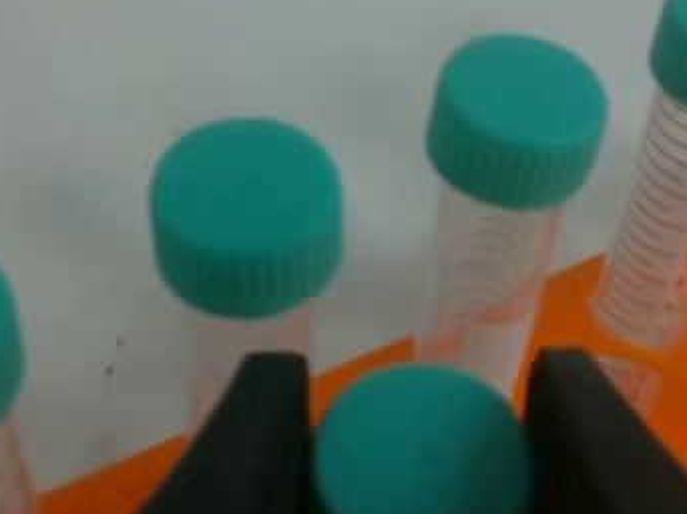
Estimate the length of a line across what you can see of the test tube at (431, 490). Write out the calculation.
True size ≈ 1.8 cm
Edges: (316, 490), (529, 490)
Size in pixels = 529 − 316 = 213 px
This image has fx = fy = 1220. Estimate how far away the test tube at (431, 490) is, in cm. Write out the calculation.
Depth = focal length × true size ÷ size in pixels = 1220 × 1.8 ÷ 213 = 10.3 cm
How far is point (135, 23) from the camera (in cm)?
37.8
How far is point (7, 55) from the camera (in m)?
0.362
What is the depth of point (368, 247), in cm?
31.9
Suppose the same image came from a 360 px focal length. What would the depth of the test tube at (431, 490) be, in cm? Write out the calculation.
Depth = focal length × true size ÷ size in pixels = 360 × 1.8 ÷ 213 = 3.0 cm
